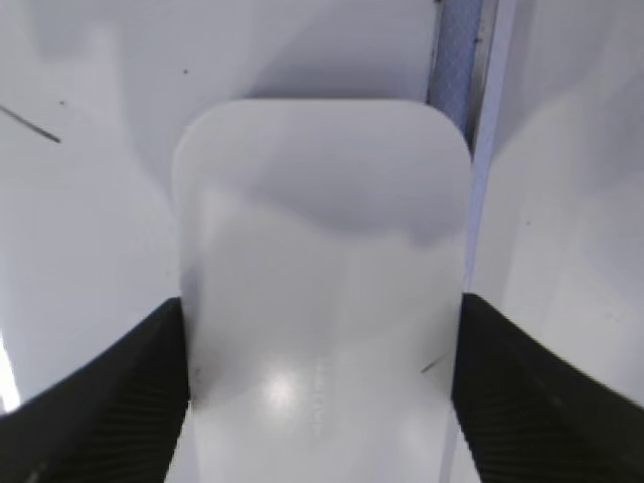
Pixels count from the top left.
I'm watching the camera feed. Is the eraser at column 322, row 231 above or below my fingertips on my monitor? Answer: above
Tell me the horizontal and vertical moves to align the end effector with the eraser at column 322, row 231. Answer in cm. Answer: right: 0.1 cm / up: 3.0 cm
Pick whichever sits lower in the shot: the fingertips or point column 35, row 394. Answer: point column 35, row 394
